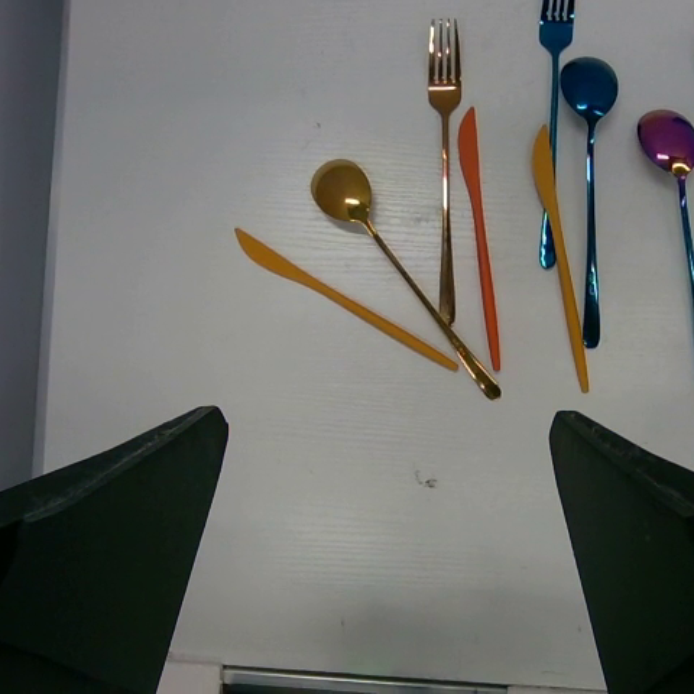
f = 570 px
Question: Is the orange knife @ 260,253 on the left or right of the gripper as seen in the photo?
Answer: Left

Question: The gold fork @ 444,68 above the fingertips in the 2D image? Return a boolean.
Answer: True

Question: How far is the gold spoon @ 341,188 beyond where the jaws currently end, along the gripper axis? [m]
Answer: 0.259 m

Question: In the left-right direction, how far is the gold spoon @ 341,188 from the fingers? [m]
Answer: Left by 0.042 m

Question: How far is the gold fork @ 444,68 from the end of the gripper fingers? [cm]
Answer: 33.4 cm

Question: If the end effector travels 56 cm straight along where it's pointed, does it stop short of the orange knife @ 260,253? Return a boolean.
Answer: False

